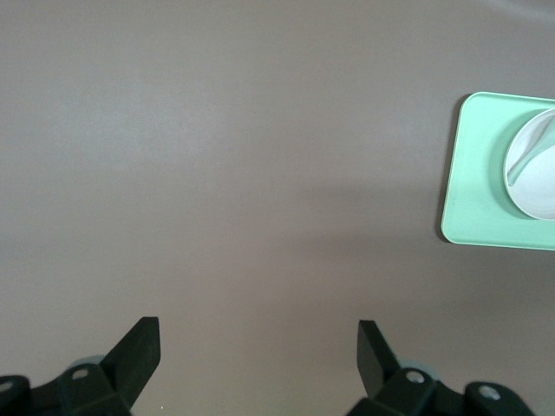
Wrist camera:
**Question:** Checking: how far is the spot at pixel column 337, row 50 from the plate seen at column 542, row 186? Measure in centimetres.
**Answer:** Approximately 43.8 centimetres.

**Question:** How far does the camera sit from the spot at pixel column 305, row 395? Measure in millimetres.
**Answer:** Approximately 640 millimetres.

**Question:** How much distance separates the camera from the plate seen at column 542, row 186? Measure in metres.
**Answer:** Approximately 0.597 metres.

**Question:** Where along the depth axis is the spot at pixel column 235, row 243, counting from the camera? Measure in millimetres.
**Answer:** Approximately 585 millimetres.

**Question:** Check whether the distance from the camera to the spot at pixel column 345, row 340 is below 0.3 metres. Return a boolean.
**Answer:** False

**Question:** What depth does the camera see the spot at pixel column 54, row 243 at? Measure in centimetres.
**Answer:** Approximately 56.3 centimetres.

